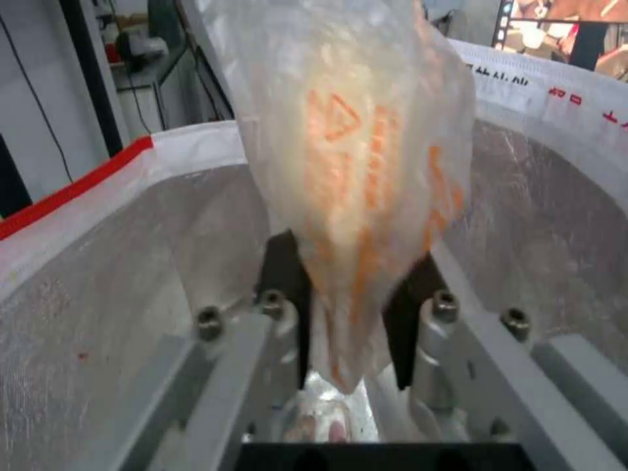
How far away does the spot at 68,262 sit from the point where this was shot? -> 0.19 m
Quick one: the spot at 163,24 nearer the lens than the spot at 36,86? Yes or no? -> No
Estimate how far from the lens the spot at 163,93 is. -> 1.64 m
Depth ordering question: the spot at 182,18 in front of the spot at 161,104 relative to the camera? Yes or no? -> No
